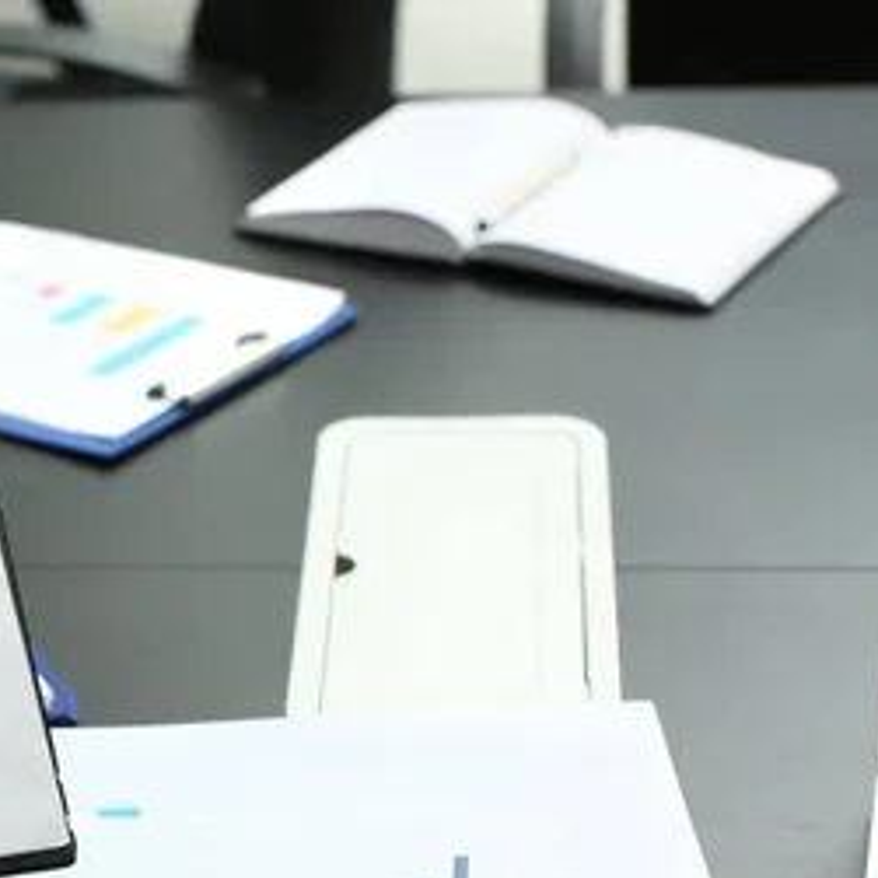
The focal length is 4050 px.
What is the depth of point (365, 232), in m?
2.080
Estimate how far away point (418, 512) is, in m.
1.821
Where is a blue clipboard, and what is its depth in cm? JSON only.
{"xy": [8, 421], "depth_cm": 192.1}
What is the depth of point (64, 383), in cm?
194.8
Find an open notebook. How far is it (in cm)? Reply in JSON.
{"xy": [550, 197], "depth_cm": 209.0}
